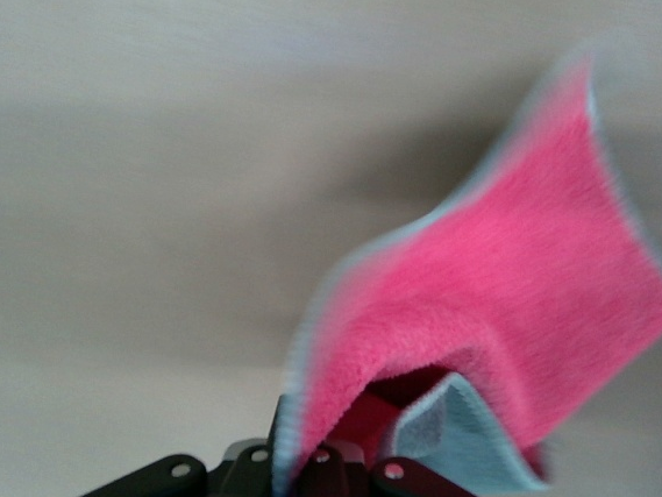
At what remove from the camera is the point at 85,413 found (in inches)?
10.24

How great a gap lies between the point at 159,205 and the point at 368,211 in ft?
0.313

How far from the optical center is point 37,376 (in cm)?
25.4

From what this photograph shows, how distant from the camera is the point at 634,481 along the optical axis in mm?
229

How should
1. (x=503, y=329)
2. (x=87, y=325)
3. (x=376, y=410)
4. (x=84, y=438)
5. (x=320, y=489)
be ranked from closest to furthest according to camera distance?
1. (x=320, y=489)
2. (x=376, y=410)
3. (x=503, y=329)
4. (x=87, y=325)
5. (x=84, y=438)

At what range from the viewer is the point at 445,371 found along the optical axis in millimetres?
177

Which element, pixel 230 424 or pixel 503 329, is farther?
pixel 230 424

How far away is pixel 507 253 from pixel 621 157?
5.7cm

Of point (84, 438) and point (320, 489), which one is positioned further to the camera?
point (84, 438)

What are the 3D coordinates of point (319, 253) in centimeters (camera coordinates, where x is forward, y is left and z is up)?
(20.6, 0.5, -0.2)

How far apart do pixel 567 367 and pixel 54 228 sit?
9.84 inches

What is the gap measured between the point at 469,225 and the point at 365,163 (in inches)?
1.95

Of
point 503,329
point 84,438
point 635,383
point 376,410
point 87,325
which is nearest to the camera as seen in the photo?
point 376,410

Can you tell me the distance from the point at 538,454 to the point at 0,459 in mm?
323

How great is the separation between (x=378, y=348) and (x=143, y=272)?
130 millimetres

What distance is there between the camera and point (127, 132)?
0.197 meters

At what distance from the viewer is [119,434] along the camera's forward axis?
0.861 ft

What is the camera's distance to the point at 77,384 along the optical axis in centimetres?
25.3

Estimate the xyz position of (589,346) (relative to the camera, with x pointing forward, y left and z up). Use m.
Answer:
(0.197, -0.115, -0.043)

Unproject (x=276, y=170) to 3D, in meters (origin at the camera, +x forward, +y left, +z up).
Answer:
(0.195, 0.024, 0.034)

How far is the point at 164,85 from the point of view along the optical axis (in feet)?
0.617

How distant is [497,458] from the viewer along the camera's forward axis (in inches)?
7.88
